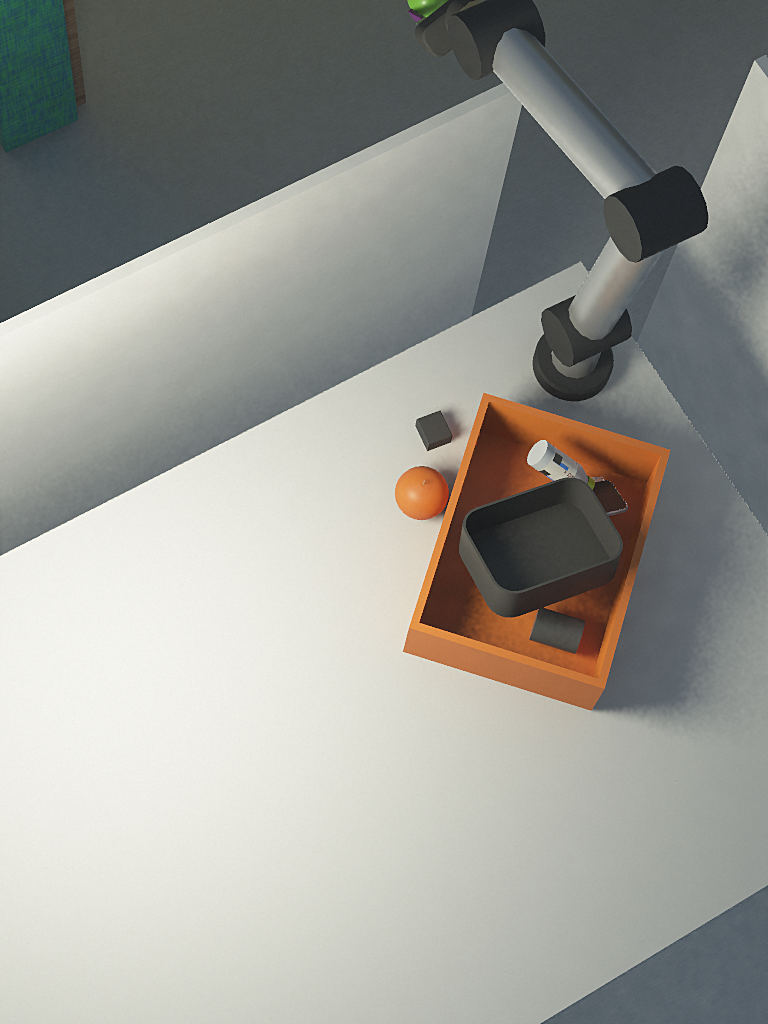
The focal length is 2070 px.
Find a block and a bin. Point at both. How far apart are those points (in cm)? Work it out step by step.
Block: at (433, 430), depth ≈ 325.8 cm
Bin: at (539, 547), depth ≈ 312.5 cm
Gap across the image ≈ 24.0 cm
Depth gap = 325.8 - 312.5 = 13.3 cm
Straight-line distance = √(gap across the image² + depth gap²) = √(24.0² + 13.3²) = 27.4 cm
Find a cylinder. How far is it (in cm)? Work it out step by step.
Pixel: (557, 630)
Edges: (533, 623), (580, 637)
Span in the image = √((580 - 533)² + (637 - 623)²) = 49 px
Real span ≈ 7.4 cm
Depth = focal length × real span / span in the image = 2070 × 7.4 / 49 = 312.6 cm
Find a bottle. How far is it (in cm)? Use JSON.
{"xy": [556, 463], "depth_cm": 314.8}
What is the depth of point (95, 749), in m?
3.068
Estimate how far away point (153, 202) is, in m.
4.427
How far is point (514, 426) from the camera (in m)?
3.236
